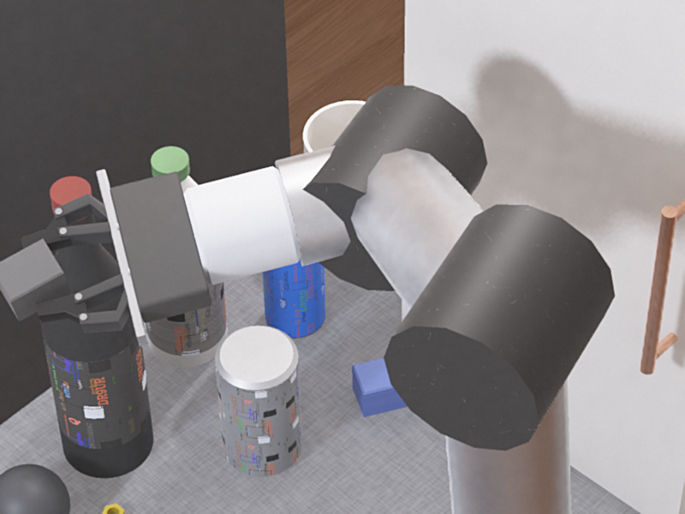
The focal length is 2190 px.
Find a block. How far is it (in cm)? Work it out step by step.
Position in the image: (32, 279)
Opposite edges: (16, 253), (43, 301)
Span in the image = sqrt((43 - 16)^2 + (301 - 253)^2) = 55 px
Actual span ≈ 3.6 cm
Distance = focal length * actual span / span in the image = 2190 * 3.6 / 55 = 143.3 cm
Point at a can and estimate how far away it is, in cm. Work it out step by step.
Position in the image: (259, 400)
Opposite edges: (219, 403), (300, 399)
Span in the image = sqrt((300 - 219)^2 + (403 - 399)^2) = 81 px
Actual span ≈ 6.4 cm
Distance = focal length * actual span / span in the image = 2190 * 6.4 / 81 = 173.0 cm
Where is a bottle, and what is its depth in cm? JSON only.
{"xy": [96, 367], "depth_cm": 169.6}
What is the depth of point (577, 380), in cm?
172.2
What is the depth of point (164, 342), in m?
1.862
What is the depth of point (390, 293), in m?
1.934
